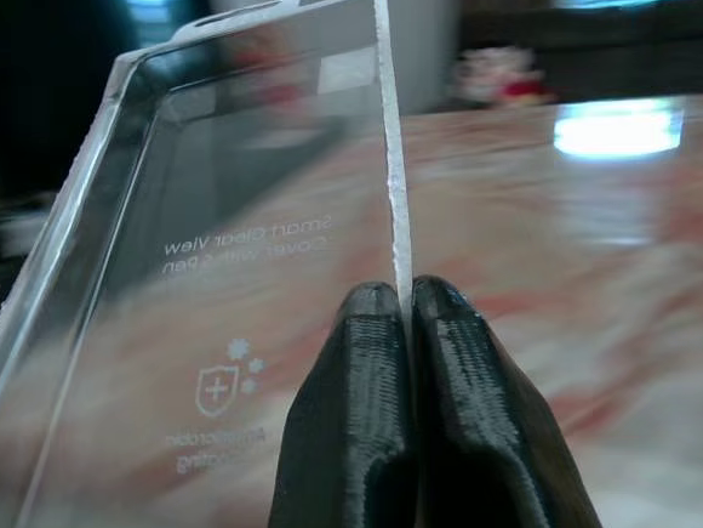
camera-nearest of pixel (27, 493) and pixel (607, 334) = pixel (27, 493)
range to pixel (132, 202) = 15.3 cm
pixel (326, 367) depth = 6.7 cm
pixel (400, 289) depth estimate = 9.2 cm
